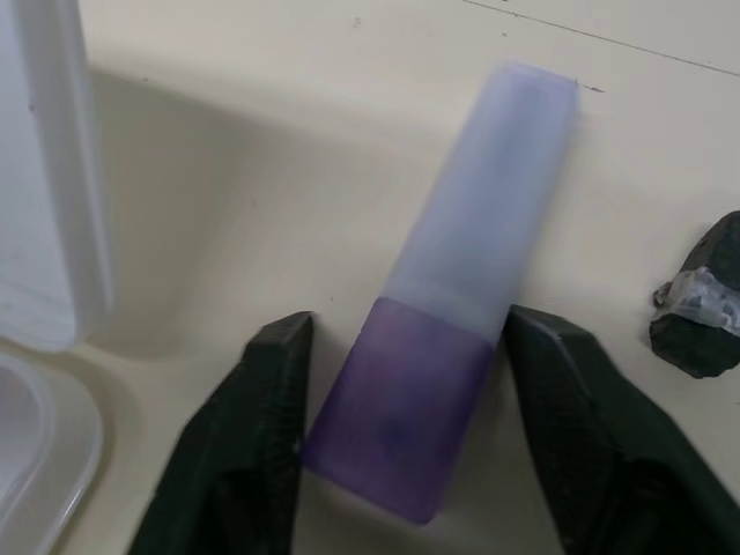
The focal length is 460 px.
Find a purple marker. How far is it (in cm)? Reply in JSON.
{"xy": [386, 434], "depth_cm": 8.2}
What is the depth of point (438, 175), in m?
0.119
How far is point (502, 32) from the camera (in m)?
0.144
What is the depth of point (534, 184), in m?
0.105
